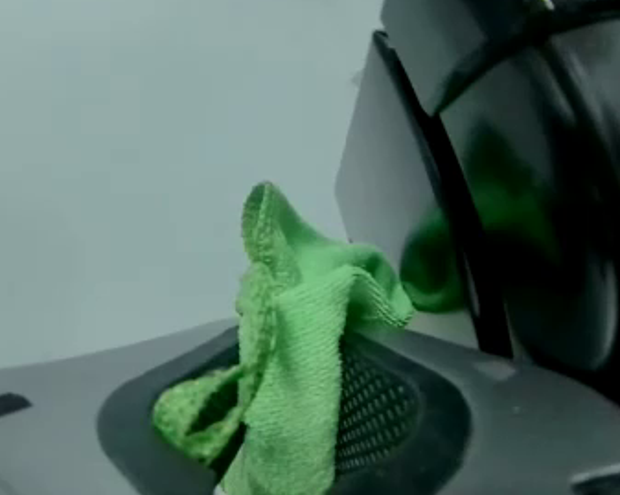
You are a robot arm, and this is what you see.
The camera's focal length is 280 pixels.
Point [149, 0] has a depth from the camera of 44.3 centimetres.
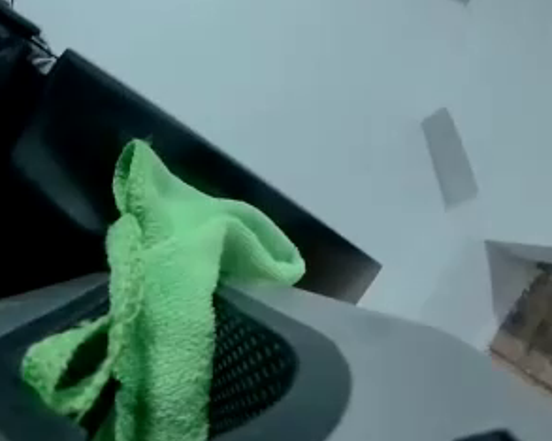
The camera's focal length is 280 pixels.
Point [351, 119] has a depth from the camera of 78.5 centimetres.
